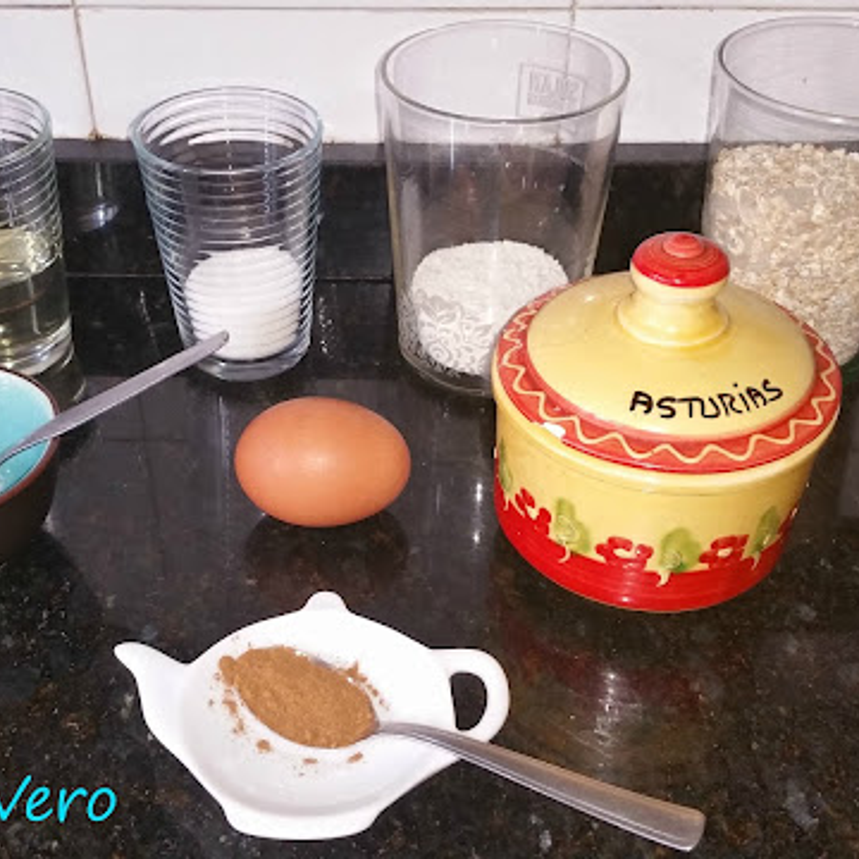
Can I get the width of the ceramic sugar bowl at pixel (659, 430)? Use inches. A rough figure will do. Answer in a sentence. The ceramic sugar bowl at pixel (659, 430) measures 5 inches across.
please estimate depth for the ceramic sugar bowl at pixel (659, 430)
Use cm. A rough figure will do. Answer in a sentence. From the viewpoint of this photo, the ceramic sugar bowl at pixel (659, 430) is 55 centimeters away.
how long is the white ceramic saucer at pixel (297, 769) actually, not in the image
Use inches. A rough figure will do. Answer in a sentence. Taking its longest dimension, the white ceramic saucer at pixel (297, 769) measures about 4 inches.
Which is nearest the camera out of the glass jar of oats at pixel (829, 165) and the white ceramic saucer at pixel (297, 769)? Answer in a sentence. Of the glass jar of oats at pixel (829, 165) and the white ceramic saucer at pixel (297, 769), the one in front from the camera's view is the white ceramic saucer.
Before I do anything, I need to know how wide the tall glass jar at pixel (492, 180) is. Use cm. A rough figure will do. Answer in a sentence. The width of the tall glass jar at pixel (492, 180) is 9 centimeters.
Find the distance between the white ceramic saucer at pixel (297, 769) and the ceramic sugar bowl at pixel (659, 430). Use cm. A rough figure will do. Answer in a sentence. Measured point to point, the white ceramic saucer at pixel (297, 769) and the ceramic sugar bowl at pixel (659, 430) are 15 centimeters apart.
